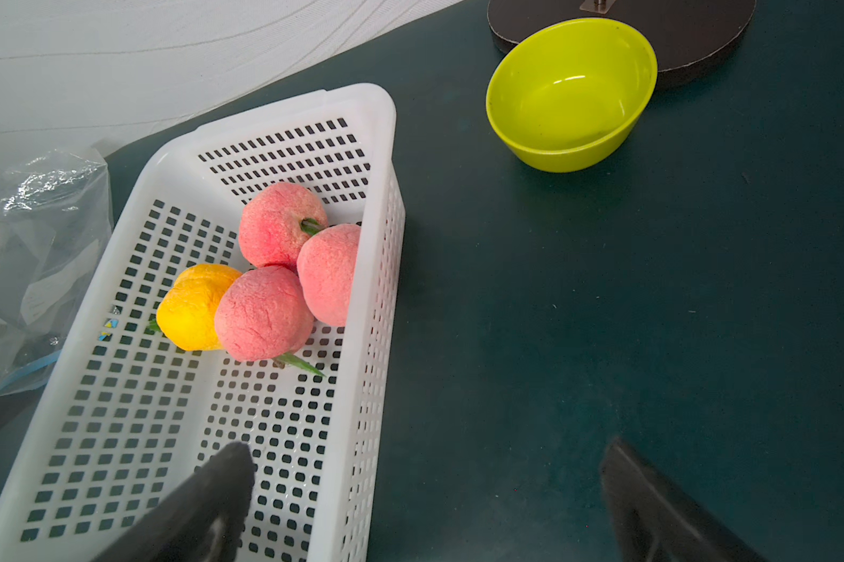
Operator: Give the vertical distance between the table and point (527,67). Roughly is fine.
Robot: Its height is 4 cm.
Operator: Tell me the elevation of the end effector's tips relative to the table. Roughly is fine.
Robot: I'd estimate 17 cm.
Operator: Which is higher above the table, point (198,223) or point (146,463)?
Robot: It's point (198,223).
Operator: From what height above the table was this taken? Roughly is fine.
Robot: The camera is at 27 cm.
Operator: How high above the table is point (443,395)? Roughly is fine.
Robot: Its height is 0 cm.
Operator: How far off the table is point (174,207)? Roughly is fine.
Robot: Its height is 8 cm.
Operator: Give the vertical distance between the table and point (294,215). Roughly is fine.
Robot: It's 6 cm up.
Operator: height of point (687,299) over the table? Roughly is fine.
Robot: It's 0 cm up.
